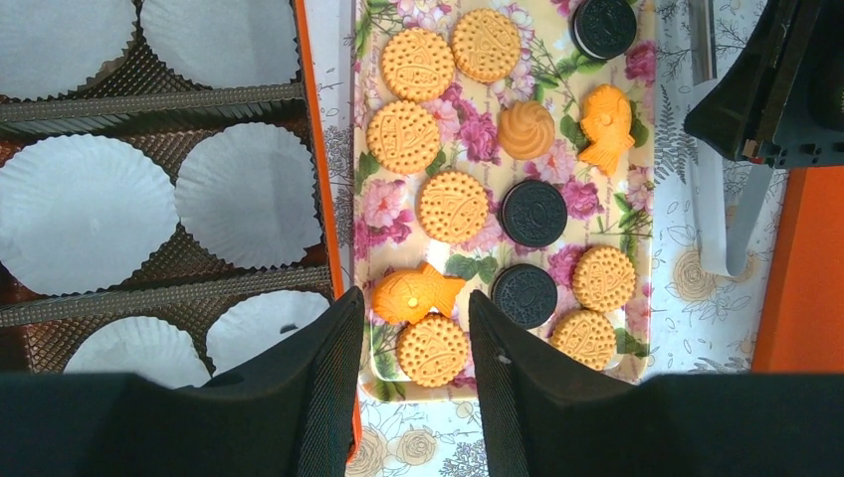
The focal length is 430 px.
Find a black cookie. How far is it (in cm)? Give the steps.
Position in the image: (523, 293)
Endpoints: (504, 272), (550, 315)
Size in pixels = sqrt((550 - 504)**2 + (315 - 272)**2) = 63 px
True size ~ 4.6 cm
Depth = focal length * true size / size in pixels = 430 * 4.6 / 63 = 31.4 cm
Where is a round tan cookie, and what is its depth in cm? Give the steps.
Position in the image: (402, 133)
Endpoints: (378, 111), (430, 163)
Size in pixels = sqrt((430 - 378)**2 + (163 - 111)**2) = 74 px
True size ~ 4.7 cm
Depth = focal length * true size / size in pixels = 430 * 4.7 / 74 = 27.3 cm
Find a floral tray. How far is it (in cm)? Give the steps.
Position in the image: (554, 77)
Endpoints: (354, 186), (652, 190)
Size in pixels = sqrt((652 - 354)**2 + (190 - 186)**2) = 298 px
True size ~ 21.4 cm
Depth = focal length * true size / size in pixels = 430 * 21.4 / 298 = 30.9 cm
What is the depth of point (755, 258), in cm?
34.6
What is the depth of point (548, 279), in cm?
29.6
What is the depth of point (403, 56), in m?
0.277
